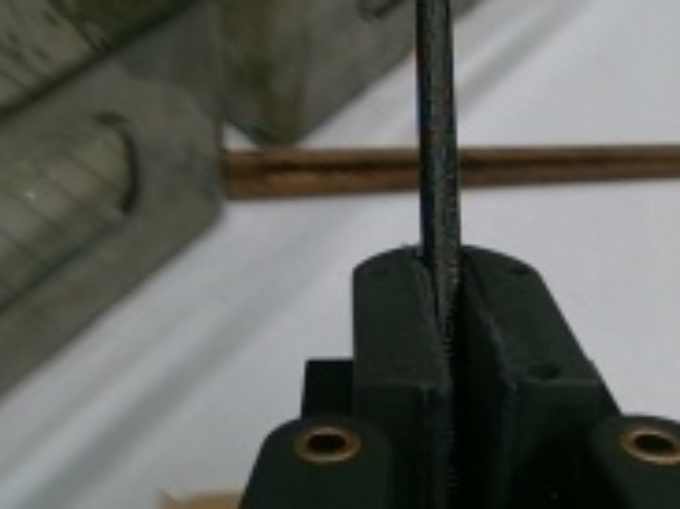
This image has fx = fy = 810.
Question: what depth is the point at 102,354 at
[a] 34.1 centimetres
[b] 12.1 centimetres
[c] 20.3 centimetres
Answer: c

Question: What's the camera's distance to the point at 235,403?
[a] 19.8 centimetres
[b] 9.1 centimetres
Answer: a

Question: in the picture how much farther away the point at 655,20 is than the point at 124,265
[a] 10.9 centimetres
[b] 19.9 centimetres
Answer: a

Question: Could you work out the distance between the point at 518,113 and the point at 235,403?
[a] 14.1 centimetres
[b] 4.2 centimetres
[c] 7.7 centimetres
Answer: a

Question: i need the depth for the point at 618,317
[a] 22.3 centimetres
[b] 11.6 centimetres
Answer: a

Question: ok so the point at 518,113 and the point at 392,310, which one is further away from the camera in this shot
[a] the point at 392,310
[b] the point at 518,113
Answer: b

Question: If you measured straight from the point at 655,20 to the point at 392,310 with a ruler, what would you get?
[a] 17.6 centimetres
[b] 26.9 centimetres
Answer: b

